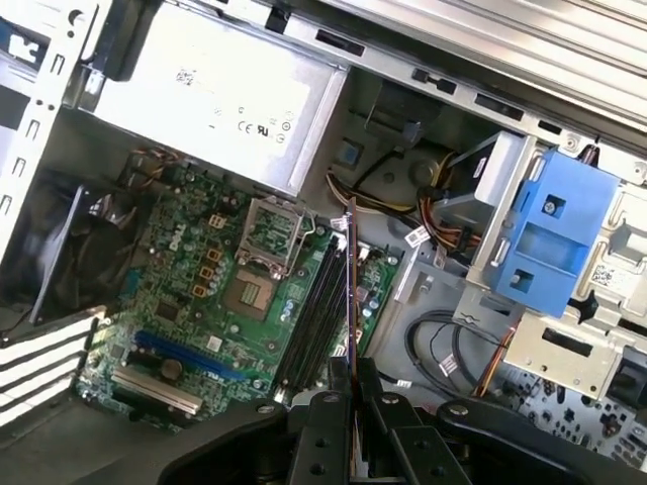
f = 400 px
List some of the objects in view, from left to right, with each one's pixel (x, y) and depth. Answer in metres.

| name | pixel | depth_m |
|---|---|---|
| black cooling fan | [73, 243] | 0.250 |
| green motherboard | [221, 278] | 0.374 |
| black cable | [442, 316] | 0.371 |
| black cable | [470, 378] | 0.352 |
| black cable | [485, 335] | 0.324 |
| blue plastic drive bracket | [556, 218] | 0.211 |

